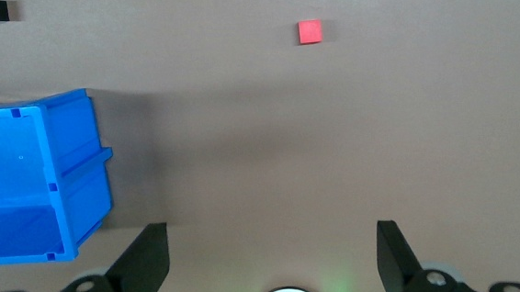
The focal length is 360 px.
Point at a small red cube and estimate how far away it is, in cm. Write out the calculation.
Position in the image: (310, 30)
Opposite edges: (309, 20), (311, 43)
Size in pixels = √((311 − 309)² + (43 − 20)²) = 23 px
Actual size ≈ 3.8 cm
Depth = focal length × actual size / size in pixels = 360 × 3.8 / 23 = 59.5 cm
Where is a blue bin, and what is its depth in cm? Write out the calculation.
Position in the image: (56, 202)
Opposite edges: (56, 95), (56, 260)
Size in pixels = 260 − 95 = 165 px
Actual size ≈ 25.3 cm
Depth = focal length × actual size / size in pixels = 360 × 25.3 / 165 = 55.2 cm
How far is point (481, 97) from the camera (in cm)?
61.6
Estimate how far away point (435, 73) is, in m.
0.611
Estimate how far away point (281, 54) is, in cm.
61.5
